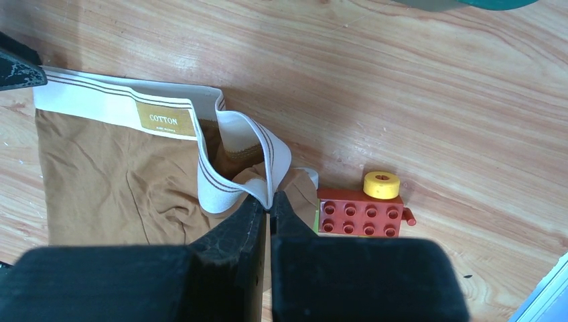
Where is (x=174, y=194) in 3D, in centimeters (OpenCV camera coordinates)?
(-9.8, 3.3, 26.4)

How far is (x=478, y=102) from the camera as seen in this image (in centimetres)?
21.2

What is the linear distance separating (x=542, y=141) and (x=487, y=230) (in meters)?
0.082

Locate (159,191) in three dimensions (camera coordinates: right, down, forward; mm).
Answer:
(-113, 30, 266)

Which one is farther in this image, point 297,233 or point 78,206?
point 78,206

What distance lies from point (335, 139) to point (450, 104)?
9.0 centimetres

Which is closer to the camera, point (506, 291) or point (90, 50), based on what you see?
point (90, 50)

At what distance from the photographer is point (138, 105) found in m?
0.241

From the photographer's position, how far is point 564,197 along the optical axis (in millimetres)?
226

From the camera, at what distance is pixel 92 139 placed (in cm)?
26.4

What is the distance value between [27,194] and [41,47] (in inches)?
6.24

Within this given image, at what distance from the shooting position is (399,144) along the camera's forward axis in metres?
0.230

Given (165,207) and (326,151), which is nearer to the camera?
(326,151)

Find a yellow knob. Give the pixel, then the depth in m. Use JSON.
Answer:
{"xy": [382, 187], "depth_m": 0.217}

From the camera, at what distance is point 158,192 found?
0.875 feet

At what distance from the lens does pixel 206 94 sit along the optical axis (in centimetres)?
23.5

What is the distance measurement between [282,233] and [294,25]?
0.175 meters

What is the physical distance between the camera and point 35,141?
0.278 meters
